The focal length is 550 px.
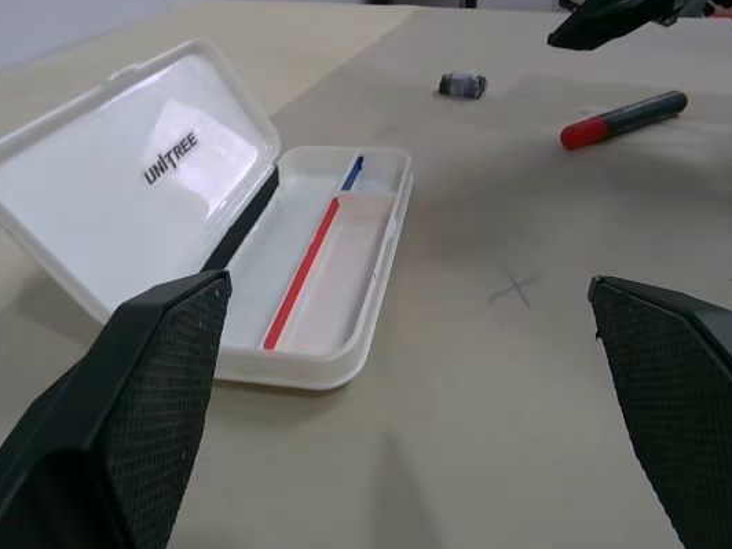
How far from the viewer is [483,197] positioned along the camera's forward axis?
13.05 inches

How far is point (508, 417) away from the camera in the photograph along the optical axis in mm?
196

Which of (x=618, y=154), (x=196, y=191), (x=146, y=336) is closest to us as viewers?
(x=146, y=336)

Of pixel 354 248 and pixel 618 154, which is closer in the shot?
pixel 354 248

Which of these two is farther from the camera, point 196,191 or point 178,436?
point 196,191

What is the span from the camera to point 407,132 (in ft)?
1.375

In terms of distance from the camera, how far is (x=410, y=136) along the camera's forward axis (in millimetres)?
414

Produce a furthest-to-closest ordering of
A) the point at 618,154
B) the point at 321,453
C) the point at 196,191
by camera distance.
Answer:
the point at 618,154 > the point at 196,191 > the point at 321,453

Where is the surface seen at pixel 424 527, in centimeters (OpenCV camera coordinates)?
(1.8, 7.8, 16.7)

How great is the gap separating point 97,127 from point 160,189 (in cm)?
3.7

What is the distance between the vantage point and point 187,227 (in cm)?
26.0

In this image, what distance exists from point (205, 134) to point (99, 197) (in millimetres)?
80

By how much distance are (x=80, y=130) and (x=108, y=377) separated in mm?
197

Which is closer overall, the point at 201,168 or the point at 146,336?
the point at 146,336

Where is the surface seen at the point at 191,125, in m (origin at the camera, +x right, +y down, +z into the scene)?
(-0.091, -0.078, 0.280)

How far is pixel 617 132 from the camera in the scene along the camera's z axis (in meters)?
0.388

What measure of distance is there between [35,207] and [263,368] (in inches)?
4.08

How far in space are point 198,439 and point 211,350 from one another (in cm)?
1.5

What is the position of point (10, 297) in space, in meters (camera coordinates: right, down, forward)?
(-0.183, 0.012, 0.279)

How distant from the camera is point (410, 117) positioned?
1.467 ft

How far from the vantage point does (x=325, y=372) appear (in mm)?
209

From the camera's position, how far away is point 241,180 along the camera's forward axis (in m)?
0.300
